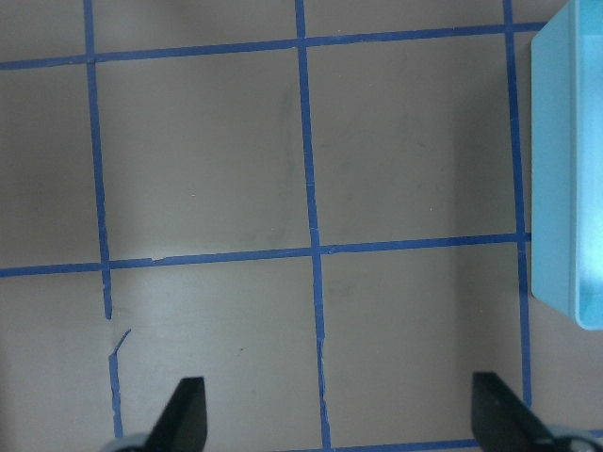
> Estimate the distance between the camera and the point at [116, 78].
19.9 inches
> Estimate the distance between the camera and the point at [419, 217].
20.0 inches
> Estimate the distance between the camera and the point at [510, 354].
20.2 inches
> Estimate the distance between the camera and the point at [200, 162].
20.0 inches
